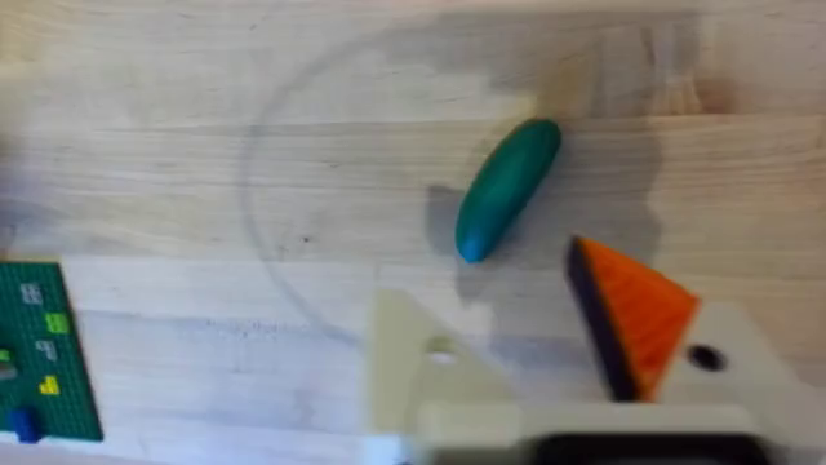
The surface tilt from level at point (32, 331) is 1°.
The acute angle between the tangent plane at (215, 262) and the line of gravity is 90°.
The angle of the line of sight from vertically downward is 19°.
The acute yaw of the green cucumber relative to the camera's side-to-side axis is 59°.
